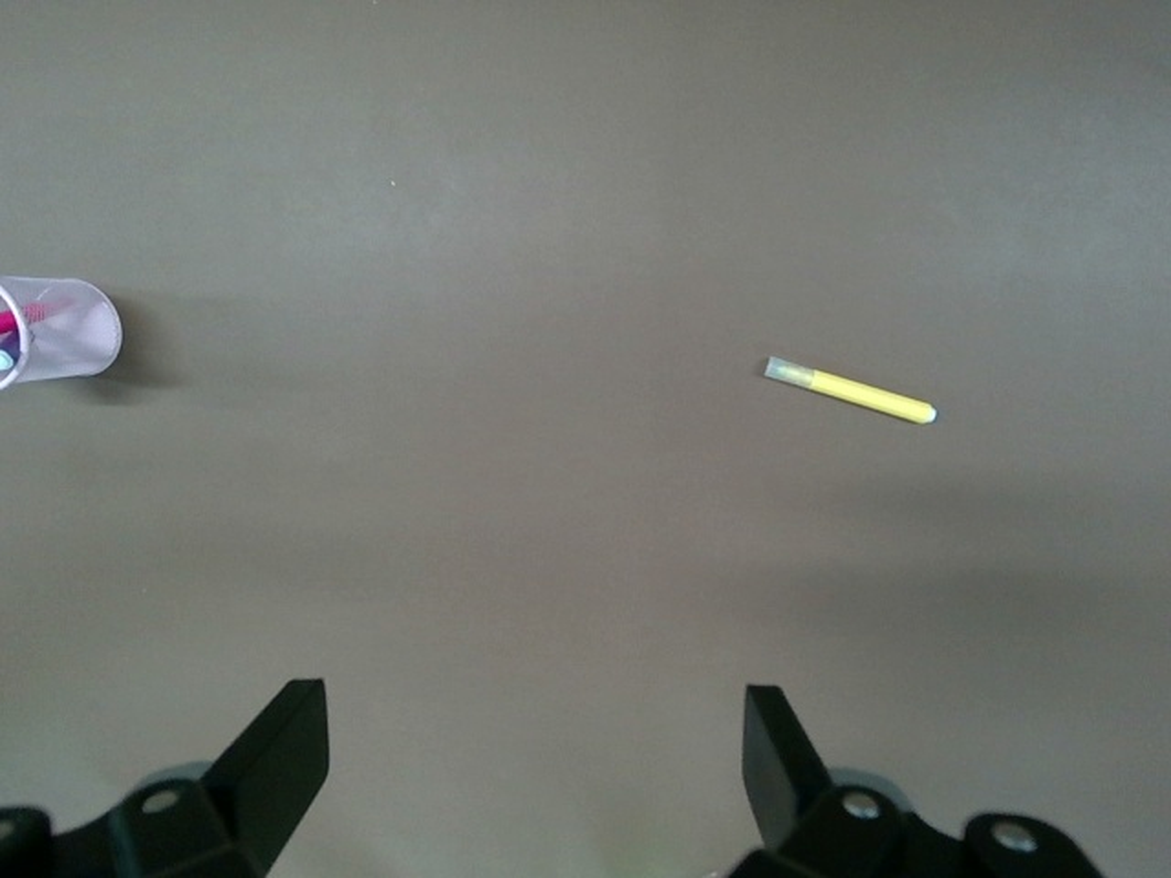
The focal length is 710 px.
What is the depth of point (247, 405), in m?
0.60
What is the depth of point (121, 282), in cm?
59.6
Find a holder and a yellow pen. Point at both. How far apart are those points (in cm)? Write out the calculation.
Holder: pixel (64, 330), depth ~ 55.6 cm
Yellow pen: pixel (851, 392), depth ~ 54.3 cm
Gap across the image ~ 61.9 cm
Depth gap = 55.6 - 54.3 = 1.3 cm
Distance = sqrt(gap across the image**2 + depth gap**2) = sqrt(61.9**2 + 1.3**2) = 61.9 cm
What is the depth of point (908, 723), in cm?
59.5
